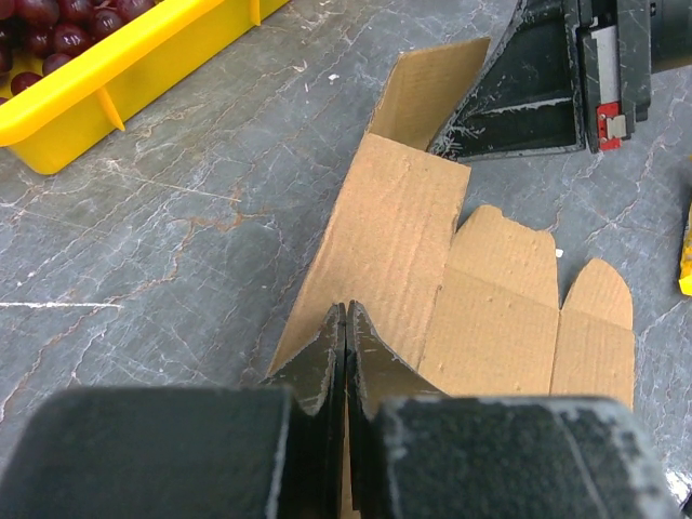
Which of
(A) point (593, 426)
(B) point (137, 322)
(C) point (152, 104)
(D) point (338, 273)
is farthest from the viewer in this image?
(C) point (152, 104)

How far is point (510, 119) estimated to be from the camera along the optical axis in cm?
21.2

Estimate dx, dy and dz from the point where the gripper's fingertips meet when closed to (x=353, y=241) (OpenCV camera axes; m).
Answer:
(0.002, -0.027, 0.015)

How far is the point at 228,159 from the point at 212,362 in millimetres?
127

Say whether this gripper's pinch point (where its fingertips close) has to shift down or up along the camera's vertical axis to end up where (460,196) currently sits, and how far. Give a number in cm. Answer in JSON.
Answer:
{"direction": "up", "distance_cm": 4.7}

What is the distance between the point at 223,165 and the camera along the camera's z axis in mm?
267

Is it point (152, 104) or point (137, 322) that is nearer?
point (137, 322)

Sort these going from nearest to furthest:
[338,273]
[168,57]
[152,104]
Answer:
[338,273] < [168,57] < [152,104]

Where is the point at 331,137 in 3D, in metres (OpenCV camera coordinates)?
(-0.015, -0.084, 0.290)

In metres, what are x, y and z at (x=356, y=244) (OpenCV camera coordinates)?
(0.001, -0.006, 0.164)

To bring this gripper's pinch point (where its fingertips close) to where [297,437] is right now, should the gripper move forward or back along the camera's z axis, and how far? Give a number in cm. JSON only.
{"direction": "back", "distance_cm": 10.5}

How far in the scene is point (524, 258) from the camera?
28.1 centimetres

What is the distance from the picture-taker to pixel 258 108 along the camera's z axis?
0.29 metres

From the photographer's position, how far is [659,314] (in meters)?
0.29

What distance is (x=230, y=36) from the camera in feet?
0.96

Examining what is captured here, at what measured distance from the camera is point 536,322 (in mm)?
265

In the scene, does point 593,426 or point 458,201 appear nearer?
point 593,426

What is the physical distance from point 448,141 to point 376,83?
4.45 inches

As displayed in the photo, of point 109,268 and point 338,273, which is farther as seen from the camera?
point 109,268

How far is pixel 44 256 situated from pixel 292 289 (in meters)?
0.14

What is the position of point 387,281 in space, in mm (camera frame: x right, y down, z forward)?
(13, 8, 160)

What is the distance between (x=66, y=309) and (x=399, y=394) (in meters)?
0.21

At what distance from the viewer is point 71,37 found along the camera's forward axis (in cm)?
23.6

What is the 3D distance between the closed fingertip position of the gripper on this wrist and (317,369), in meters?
0.06

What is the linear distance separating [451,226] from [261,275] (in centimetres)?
12.0

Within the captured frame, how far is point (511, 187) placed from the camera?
0.995ft

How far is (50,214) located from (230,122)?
0.391 ft
